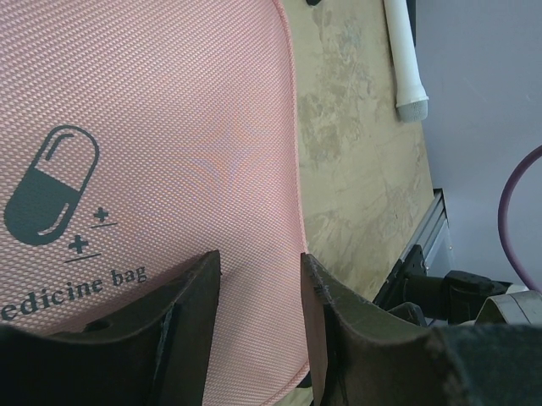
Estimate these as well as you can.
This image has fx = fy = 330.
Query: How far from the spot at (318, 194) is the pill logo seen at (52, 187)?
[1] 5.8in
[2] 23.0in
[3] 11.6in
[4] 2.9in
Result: 3
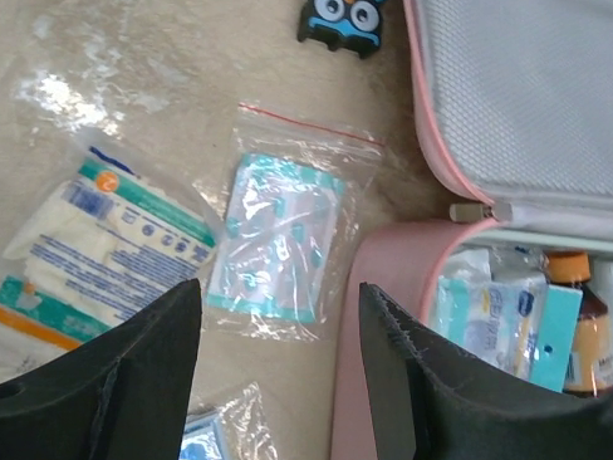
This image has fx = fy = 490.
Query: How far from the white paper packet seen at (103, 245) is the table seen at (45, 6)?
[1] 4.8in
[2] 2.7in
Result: 1
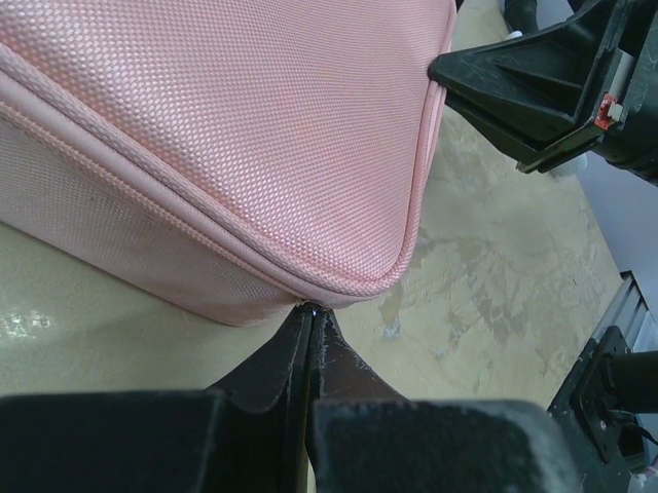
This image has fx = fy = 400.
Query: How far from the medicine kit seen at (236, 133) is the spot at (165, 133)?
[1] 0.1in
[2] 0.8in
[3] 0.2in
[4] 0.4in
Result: 2
